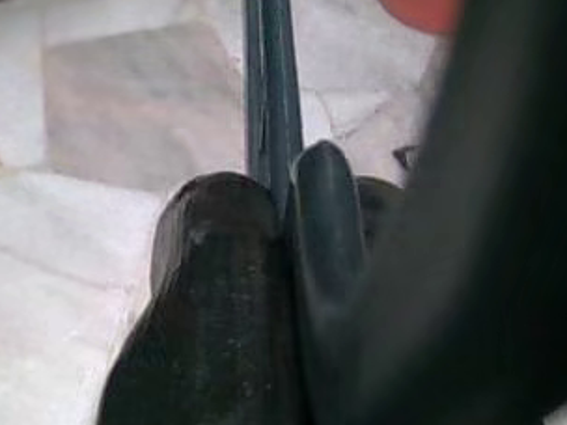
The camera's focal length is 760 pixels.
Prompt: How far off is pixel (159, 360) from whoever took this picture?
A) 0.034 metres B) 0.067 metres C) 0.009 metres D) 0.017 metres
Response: B

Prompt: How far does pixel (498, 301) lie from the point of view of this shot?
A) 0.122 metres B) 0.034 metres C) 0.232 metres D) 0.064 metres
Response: D

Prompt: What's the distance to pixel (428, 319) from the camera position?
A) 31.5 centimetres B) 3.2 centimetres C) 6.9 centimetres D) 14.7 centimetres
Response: C

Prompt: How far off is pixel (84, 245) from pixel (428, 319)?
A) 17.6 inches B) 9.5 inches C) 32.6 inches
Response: C

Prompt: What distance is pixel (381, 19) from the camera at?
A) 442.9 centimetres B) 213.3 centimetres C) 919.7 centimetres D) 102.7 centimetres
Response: D

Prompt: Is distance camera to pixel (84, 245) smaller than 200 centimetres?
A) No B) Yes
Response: B

